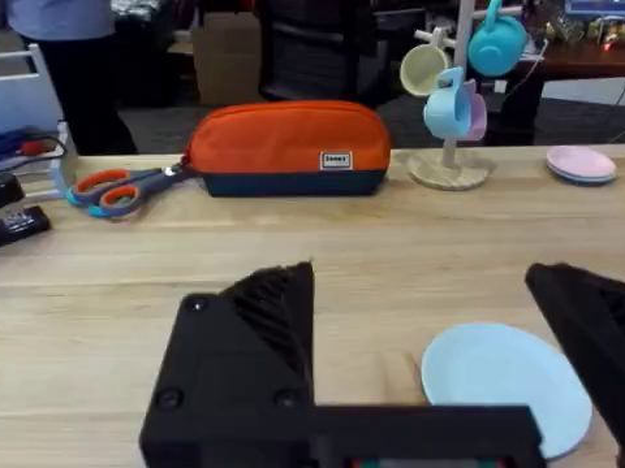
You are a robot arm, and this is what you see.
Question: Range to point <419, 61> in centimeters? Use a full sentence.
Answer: From the lens, point <419, 61> is about 54.4 centimeters away.

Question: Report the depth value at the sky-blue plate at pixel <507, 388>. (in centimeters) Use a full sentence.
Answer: The picture puts the sky-blue plate at pixel <507, 388> at a depth of 34.0 centimeters.

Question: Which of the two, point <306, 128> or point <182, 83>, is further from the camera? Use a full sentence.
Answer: Comparing point <306, 128> with point <182, 83>, the object at greater depth is point <182, 83>.

